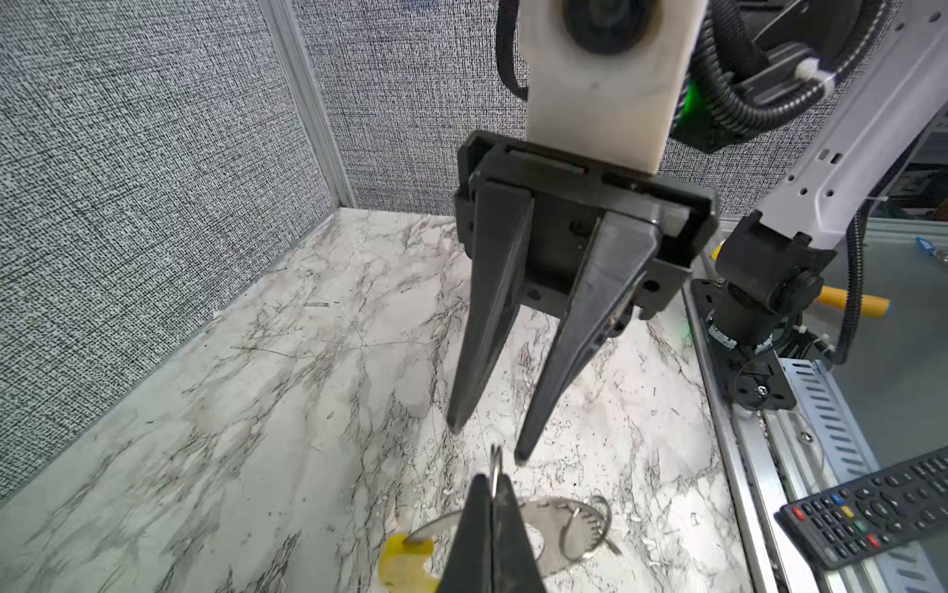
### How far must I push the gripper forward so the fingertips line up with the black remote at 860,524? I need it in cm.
Roughly 10.1 cm.

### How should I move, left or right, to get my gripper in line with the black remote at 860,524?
The black remote at 860,524? right.

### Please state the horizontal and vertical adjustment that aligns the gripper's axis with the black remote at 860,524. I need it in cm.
You'd move 30.7 cm to the right and 18.3 cm down.

